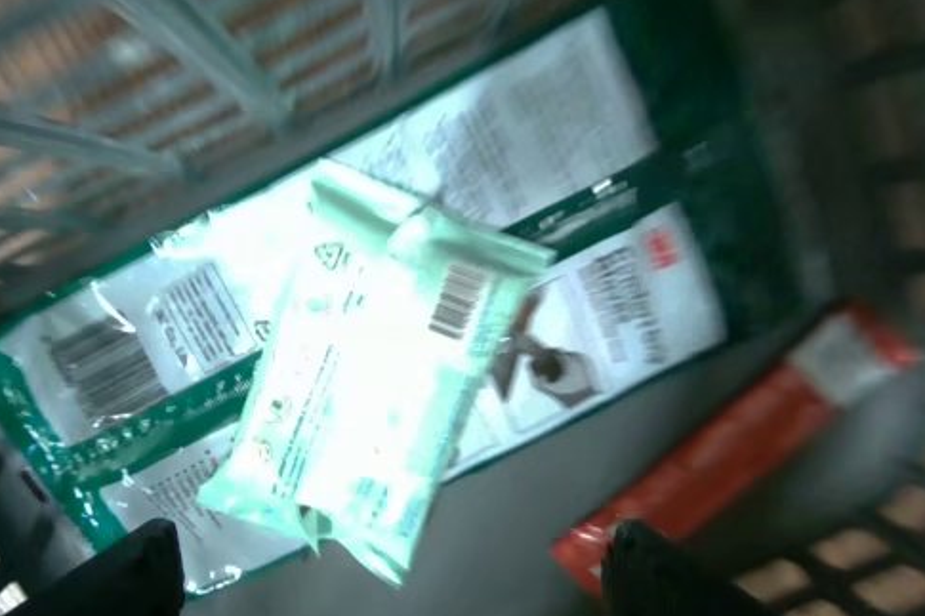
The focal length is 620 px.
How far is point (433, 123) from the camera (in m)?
0.210
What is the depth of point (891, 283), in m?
0.227
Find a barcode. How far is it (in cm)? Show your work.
Position in the image: (466, 283)
Edges: (446, 336), (470, 268)
Apparent size = sqrt((470 - 446)**2 + (336 - 268)**2) = 72 px
True size ~ 2.5 cm
Depth = focal length * true size / apparent size = 620 * 2.5 / 72 = 21.5 cm
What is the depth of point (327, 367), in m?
0.214
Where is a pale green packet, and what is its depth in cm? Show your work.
Position in the image: (393, 321)
Edges: (302, 536), (437, 210)
Apparent size = sqrt((437 - 302)**2 + (536 - 210)**2) = 353 px
True size ~ 12.9 cm
Depth = focal length * true size / apparent size = 620 * 12.9 / 353 = 22.7 cm
